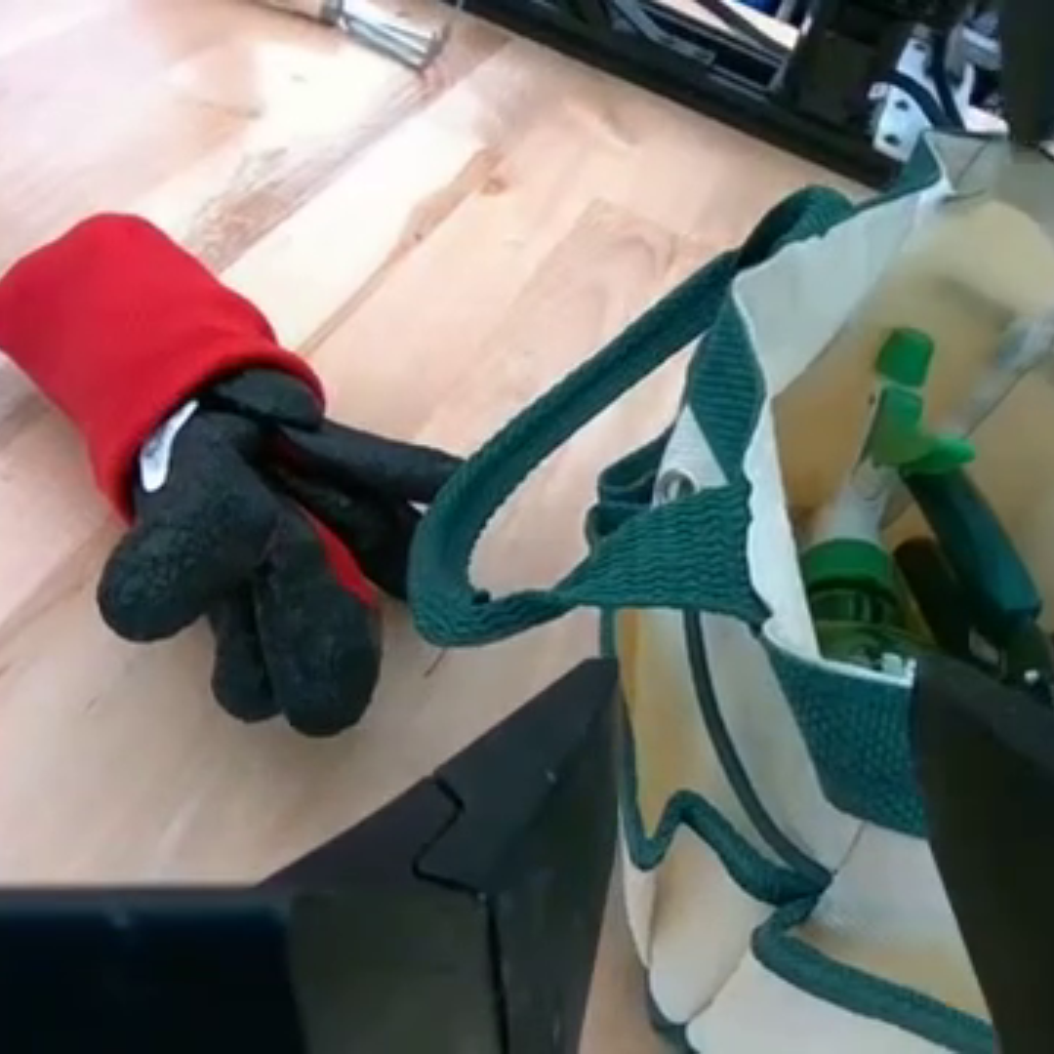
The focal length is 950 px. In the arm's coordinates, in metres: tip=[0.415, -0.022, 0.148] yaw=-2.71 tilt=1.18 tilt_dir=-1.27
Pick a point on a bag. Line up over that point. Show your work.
Bag: pixel (999, 259)
Going straight down, the gripper lands: below the image
Offset right in the image ≈ 0.076 m
Offset up in the image ≈ 0.151 m
Image right, in the arm's axes = (cos(yaw), sin(yaw)) = (cos(-2.71), sin(-2.71)) = (-0.908, -0.418)
Image up, in the arm's axes = (-sin(yaw), cos(yaw)) = (0.418, -0.908)
Move = offset right * image right + offset up * image up = 0.076 * (-0.908, -0.418) + 0.151 * (0.418, -0.908) = (-0.006, -0.169) m
Goal = tip + move = (0.415, -0.022) + (-0.006, -0.169) = (0.409, -0.191) m
Length of the move = sqrt((-0.006)^2 + (-0.169)^2) = 0.169 m
Lined up to begin with (within 0.02 m)? 0.169 >= 0.02, so no
